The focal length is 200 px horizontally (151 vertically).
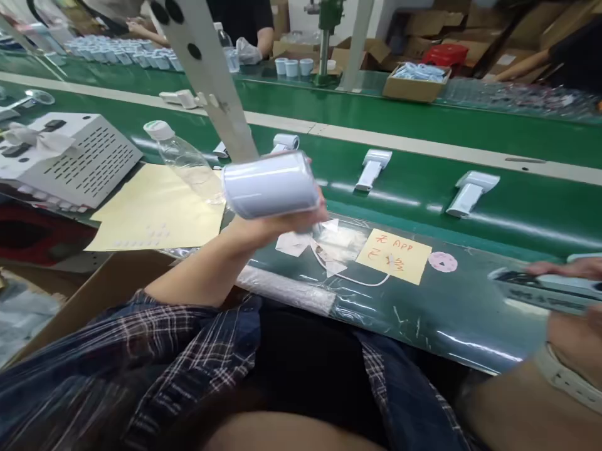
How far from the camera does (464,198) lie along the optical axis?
429mm

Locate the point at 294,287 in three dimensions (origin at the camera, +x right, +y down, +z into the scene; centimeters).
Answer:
(-1.2, 14.8, 35.3)

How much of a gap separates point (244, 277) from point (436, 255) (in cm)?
37.8

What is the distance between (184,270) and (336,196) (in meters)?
0.369

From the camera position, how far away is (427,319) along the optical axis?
0.327m

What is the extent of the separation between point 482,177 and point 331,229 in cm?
38.4

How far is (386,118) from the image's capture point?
988 mm

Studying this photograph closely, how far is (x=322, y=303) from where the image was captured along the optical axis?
339 millimetres

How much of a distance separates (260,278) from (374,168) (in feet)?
1.394

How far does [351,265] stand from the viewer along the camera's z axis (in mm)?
375

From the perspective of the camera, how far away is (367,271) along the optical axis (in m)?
0.369

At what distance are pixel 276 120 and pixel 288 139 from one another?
14.6 centimetres

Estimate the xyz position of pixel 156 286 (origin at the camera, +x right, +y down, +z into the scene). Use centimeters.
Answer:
(-18.5, 10.2, 24.9)

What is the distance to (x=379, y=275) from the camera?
1.200 feet

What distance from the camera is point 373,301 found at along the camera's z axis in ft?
1.128

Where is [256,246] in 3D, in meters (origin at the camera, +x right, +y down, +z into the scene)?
(-0.043, 0.027, 0.191)

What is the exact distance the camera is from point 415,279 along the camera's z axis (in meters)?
0.359
